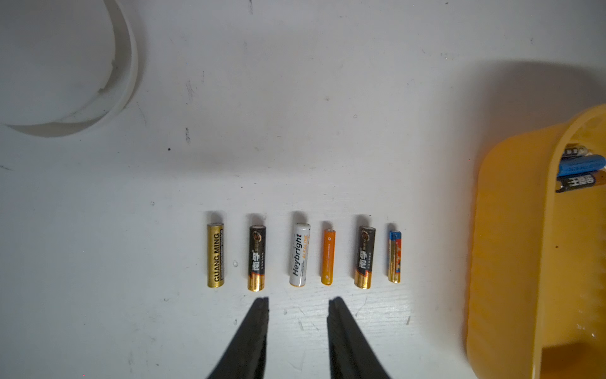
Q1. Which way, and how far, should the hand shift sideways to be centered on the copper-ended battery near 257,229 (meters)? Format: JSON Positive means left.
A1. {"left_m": 0.035}

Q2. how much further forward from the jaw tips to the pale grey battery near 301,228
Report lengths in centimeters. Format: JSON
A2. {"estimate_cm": 8.1}

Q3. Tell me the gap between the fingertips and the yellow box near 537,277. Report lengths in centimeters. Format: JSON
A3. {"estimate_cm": 15.3}

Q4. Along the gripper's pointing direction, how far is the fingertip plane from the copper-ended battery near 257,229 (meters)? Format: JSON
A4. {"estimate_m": 0.077}

